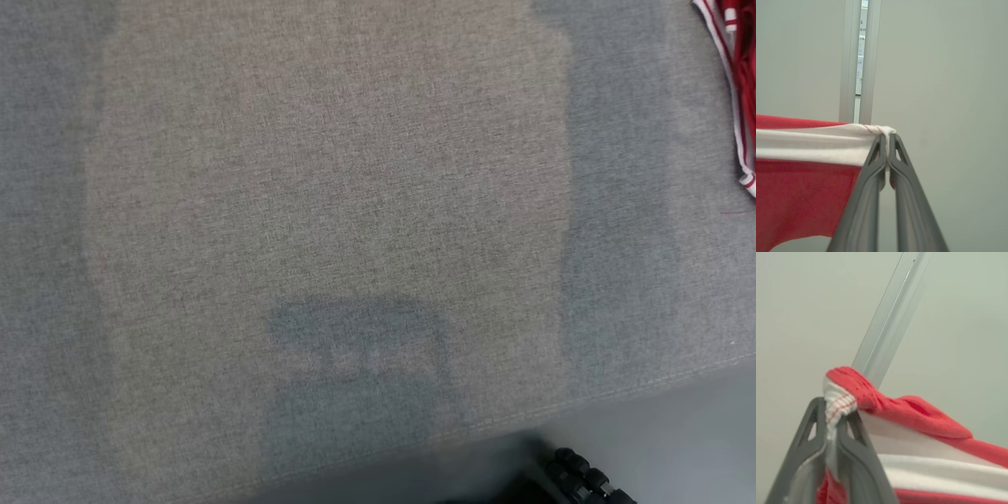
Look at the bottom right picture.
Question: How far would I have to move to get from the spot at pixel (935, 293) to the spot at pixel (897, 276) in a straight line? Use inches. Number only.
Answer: 3.6

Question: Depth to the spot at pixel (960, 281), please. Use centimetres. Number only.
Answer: 58.1

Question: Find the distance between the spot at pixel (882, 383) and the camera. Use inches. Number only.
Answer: 20.1

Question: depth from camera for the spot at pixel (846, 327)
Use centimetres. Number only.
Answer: 44.8

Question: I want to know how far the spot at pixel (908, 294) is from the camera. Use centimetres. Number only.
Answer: 51.2

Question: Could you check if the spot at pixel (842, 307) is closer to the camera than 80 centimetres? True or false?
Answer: true

